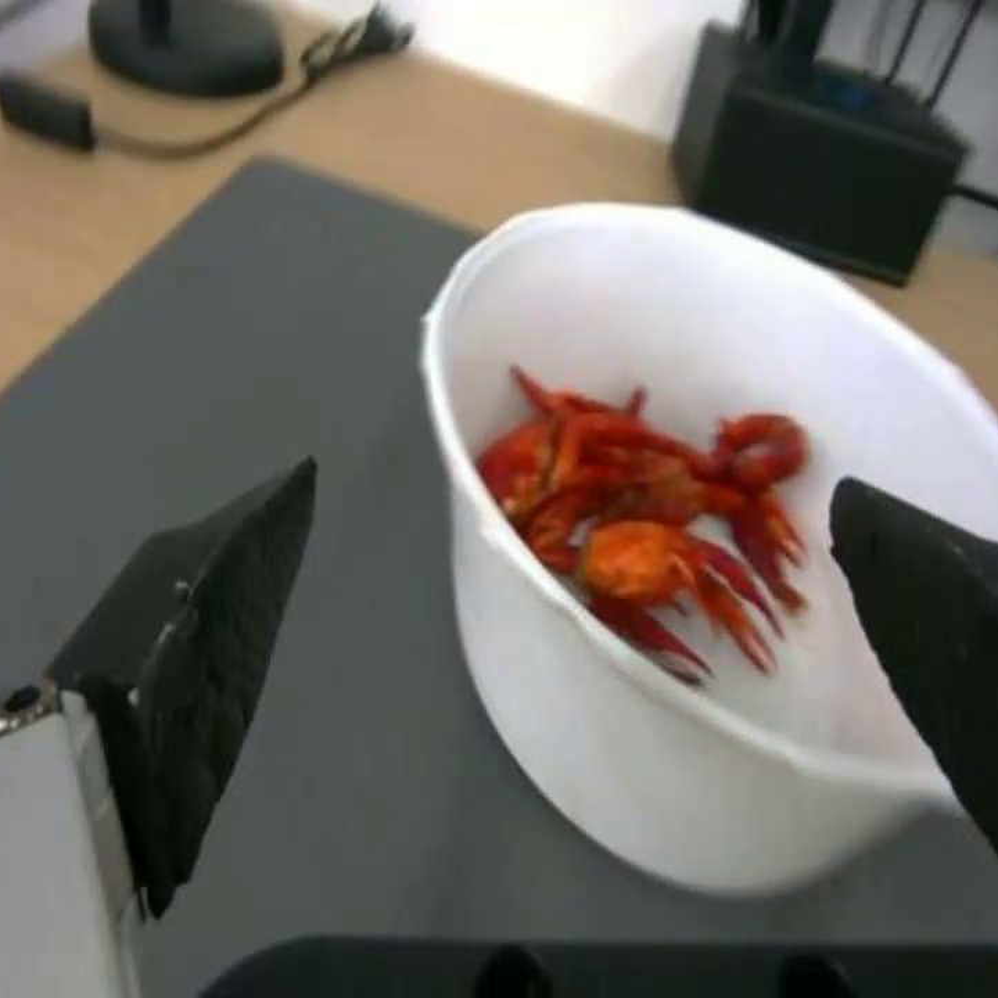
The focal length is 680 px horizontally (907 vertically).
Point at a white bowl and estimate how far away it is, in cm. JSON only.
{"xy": [749, 781], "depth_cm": 18.0}
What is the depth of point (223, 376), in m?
0.337
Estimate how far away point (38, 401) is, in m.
0.299
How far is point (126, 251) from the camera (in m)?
0.382
